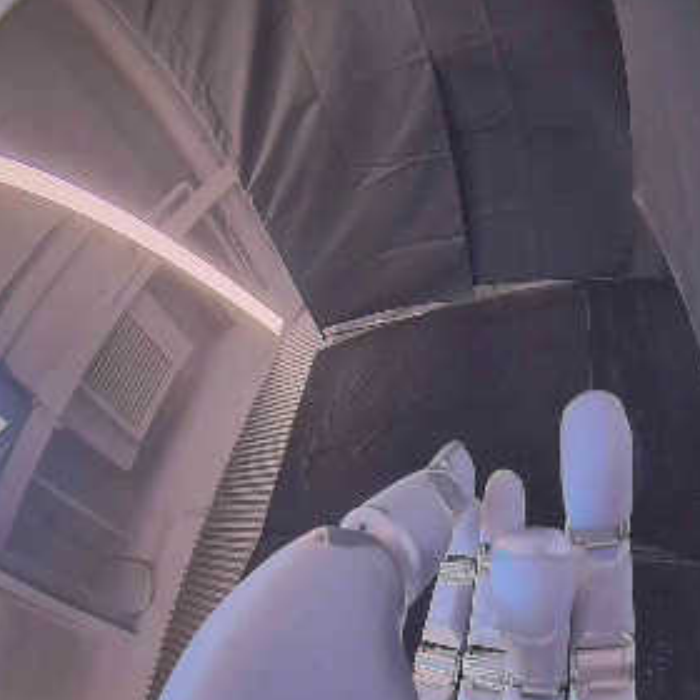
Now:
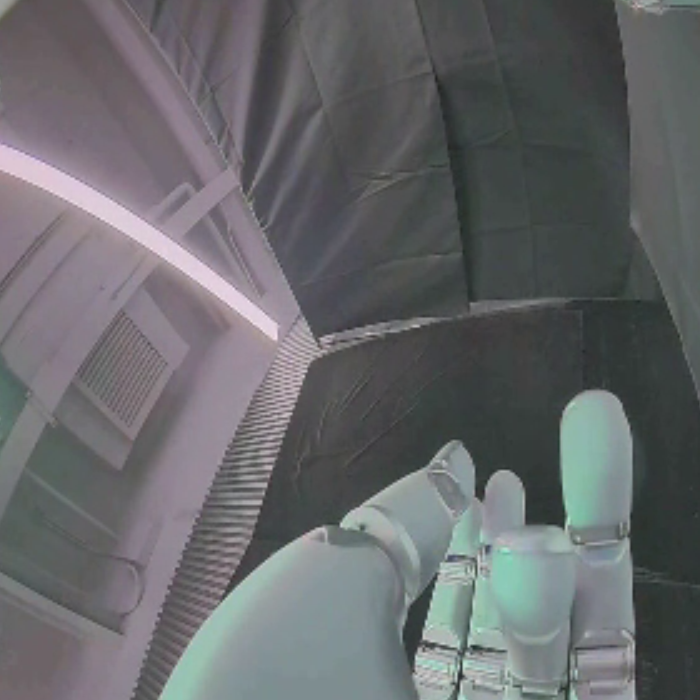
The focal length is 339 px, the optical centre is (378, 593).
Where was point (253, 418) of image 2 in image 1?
[259, 413]
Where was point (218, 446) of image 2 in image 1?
[226, 442]
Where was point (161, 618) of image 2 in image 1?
[173, 616]
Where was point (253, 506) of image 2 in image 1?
[262, 500]
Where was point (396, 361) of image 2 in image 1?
[401, 349]
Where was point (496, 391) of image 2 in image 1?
[503, 374]
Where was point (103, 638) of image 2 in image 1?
[117, 638]
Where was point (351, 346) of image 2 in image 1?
[355, 336]
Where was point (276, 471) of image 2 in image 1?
[284, 464]
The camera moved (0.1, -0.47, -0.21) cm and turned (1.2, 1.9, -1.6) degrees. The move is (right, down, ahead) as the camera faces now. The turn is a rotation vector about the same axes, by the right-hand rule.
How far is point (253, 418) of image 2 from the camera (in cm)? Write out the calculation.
Same point in image 1: (259, 413)
Lens distortion: too large to triangulate
Depth: about 130.0 cm
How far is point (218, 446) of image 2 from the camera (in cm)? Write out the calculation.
Same point in image 1: (226, 442)
Lens distortion: too large to triangulate
Depth: about 133.5 cm
